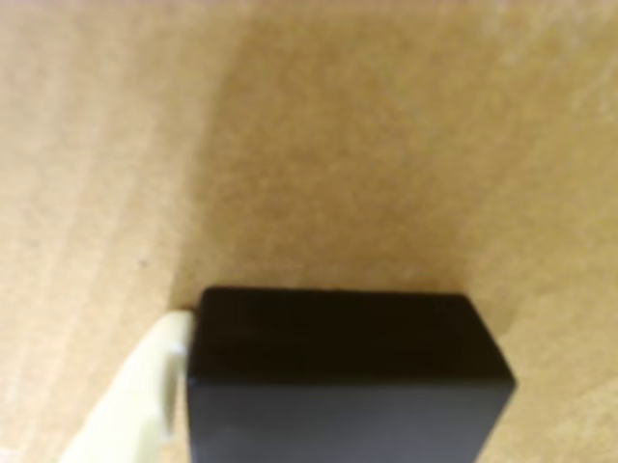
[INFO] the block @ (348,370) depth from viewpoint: 9.7 cm
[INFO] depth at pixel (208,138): 9.4 cm
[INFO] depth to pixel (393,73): 9.2 cm
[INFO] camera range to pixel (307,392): 9.5 cm
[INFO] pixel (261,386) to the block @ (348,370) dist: 1.0 cm
